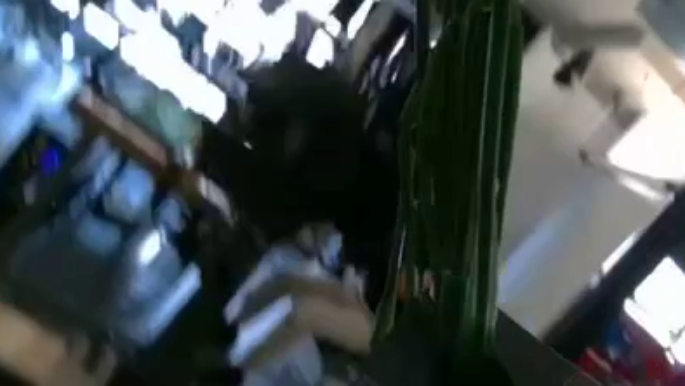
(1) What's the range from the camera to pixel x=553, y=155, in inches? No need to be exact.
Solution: 165
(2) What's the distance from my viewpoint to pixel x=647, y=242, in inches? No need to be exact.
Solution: 26
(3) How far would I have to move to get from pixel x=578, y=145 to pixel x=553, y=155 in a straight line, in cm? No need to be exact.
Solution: 22
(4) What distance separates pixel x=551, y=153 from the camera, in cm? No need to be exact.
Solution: 419
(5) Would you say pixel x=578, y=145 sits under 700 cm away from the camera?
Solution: yes
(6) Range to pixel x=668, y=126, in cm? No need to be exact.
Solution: 392
